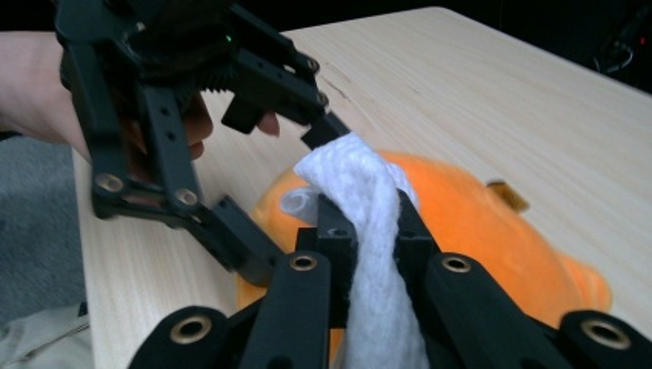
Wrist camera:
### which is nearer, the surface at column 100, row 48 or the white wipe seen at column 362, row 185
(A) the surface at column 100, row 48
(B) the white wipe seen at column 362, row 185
(B) the white wipe seen at column 362, row 185

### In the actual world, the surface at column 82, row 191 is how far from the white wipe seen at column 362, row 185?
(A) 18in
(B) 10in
(B) 10in

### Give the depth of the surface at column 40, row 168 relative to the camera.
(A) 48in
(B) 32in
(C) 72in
(A) 48in

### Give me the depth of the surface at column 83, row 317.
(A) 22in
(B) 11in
(B) 11in

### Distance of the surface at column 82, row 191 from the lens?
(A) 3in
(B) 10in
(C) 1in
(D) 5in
(B) 10in

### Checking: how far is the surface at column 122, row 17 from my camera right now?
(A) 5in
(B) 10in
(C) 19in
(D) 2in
(A) 5in

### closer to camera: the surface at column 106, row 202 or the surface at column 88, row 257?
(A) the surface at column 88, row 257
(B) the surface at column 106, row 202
(B) the surface at column 106, row 202

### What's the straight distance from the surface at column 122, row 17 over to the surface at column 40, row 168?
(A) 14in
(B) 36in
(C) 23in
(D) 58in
(D) 58in

